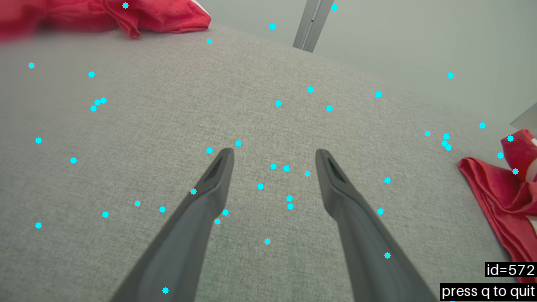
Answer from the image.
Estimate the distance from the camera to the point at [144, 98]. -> approx. 0.195 metres
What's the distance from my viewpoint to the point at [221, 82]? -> approx. 0.239 metres
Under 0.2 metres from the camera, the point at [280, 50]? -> nope
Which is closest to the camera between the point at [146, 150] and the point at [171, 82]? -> the point at [146, 150]
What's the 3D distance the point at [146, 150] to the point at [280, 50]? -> approx. 0.281 metres
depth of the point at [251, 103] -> approx. 0.225 metres
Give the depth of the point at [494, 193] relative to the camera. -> approx. 0.208 metres
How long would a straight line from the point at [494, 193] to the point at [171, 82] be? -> approx. 0.369 metres
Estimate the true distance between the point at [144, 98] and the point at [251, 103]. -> approx. 0.105 metres
